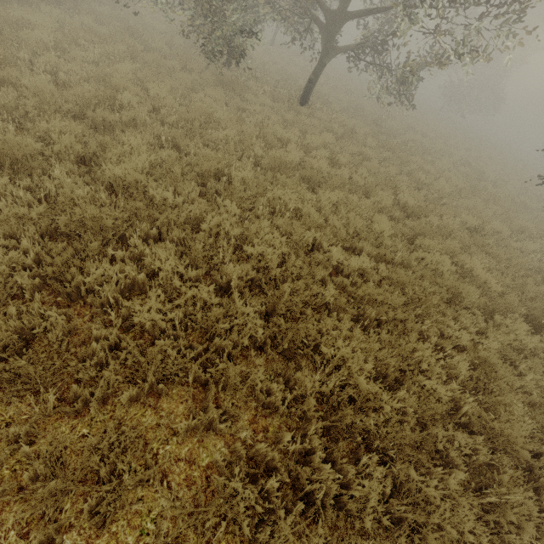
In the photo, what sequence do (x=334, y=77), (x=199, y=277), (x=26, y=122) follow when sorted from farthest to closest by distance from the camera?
1. (x=334, y=77)
2. (x=26, y=122)
3. (x=199, y=277)

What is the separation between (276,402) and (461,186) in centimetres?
1296

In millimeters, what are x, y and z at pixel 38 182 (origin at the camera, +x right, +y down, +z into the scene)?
(-3549, -1364, 4137)

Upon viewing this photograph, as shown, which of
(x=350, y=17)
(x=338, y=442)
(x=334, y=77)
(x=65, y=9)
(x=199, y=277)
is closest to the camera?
(x=338, y=442)

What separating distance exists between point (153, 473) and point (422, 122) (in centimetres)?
2856

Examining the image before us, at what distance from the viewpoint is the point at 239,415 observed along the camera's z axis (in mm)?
2852

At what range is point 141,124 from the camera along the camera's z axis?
6.01 metres

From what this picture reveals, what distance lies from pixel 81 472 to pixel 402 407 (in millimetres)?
3487

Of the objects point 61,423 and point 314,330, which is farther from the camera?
point 314,330

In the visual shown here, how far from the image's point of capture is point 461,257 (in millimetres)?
6625

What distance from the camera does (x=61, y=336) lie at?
2871 millimetres

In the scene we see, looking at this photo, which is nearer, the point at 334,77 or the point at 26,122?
the point at 26,122

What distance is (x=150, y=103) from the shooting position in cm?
745

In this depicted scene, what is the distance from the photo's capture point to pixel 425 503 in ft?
9.59

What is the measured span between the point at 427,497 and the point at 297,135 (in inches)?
383

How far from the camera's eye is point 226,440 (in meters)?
2.86

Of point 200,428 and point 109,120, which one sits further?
point 109,120

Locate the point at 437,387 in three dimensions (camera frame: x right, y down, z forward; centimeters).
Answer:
(222, 155, 366)

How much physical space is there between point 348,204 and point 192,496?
6.20 metres

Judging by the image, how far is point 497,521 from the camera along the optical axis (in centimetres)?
302

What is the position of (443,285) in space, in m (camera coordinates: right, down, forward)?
(3.44, 0.26, 5.46)

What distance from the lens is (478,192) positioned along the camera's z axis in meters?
11.9
